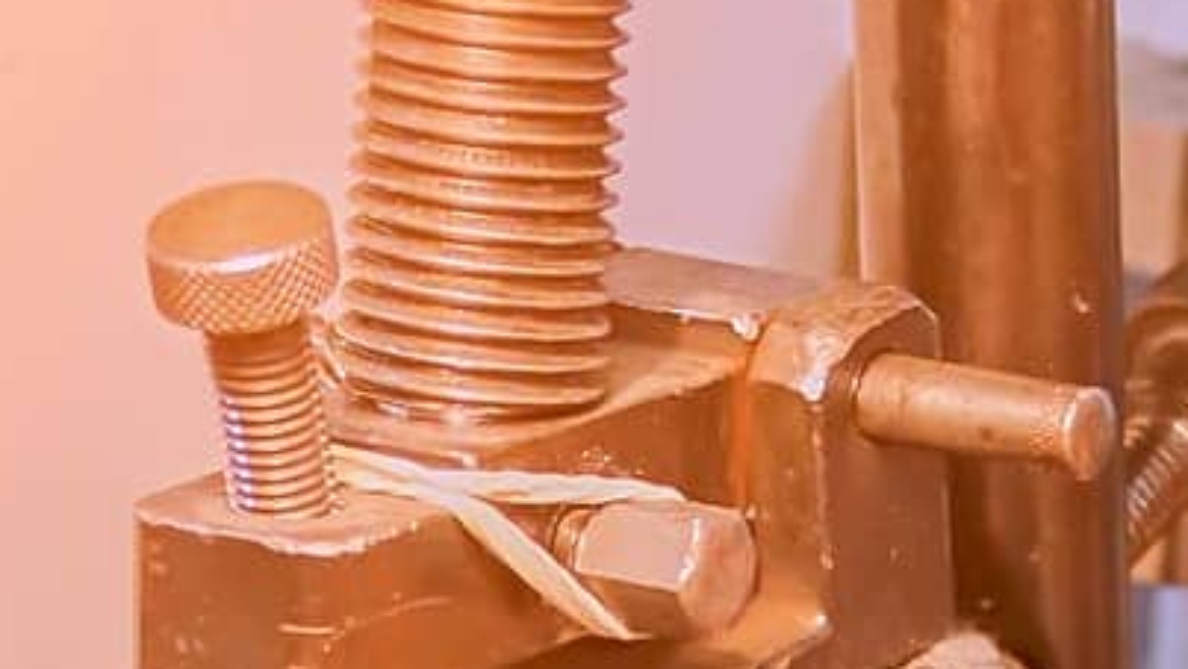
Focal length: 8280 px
> Estimate depth: the metal bolt located at (257, 334). Report lengths in cm.
91.2
> camera to the threaded metal shaft located at (484, 166) distance pls
Report lengths in cm.
95.5
> Tell me which of point (60, 499) and point (747, 649) sits nearer to the lens.
point (747, 649)
> Tell me the distance between the camera and the metal pipe located at (1009, 145). Report lengths in cm.
103.2
> If you measured straight from the threaded metal shaft located at (484, 166) to the metal pipe located at (1009, 145) with a ruler, what would you get (cm)?
10.1
